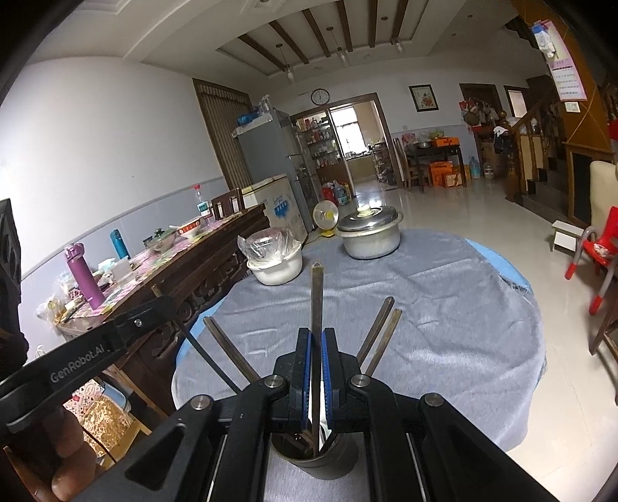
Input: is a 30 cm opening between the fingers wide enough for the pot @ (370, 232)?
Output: yes
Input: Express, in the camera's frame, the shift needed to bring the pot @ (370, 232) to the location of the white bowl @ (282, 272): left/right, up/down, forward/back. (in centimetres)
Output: left 24.6 cm, down 10.9 cm, forward 7.5 cm
